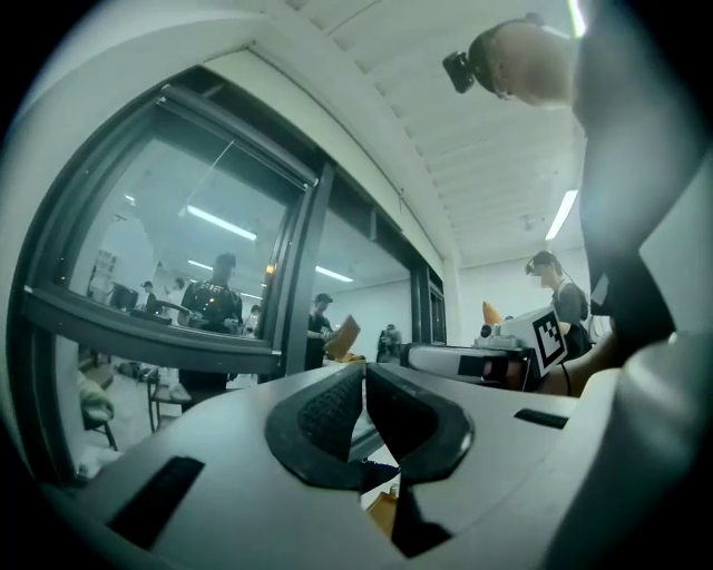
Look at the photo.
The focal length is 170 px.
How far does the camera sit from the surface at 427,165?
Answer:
about 1.60m
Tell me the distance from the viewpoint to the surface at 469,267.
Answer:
about 3.23m
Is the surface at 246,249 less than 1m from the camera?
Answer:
yes
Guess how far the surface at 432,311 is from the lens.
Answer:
about 2.19m
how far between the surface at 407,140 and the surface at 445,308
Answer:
about 2.43m
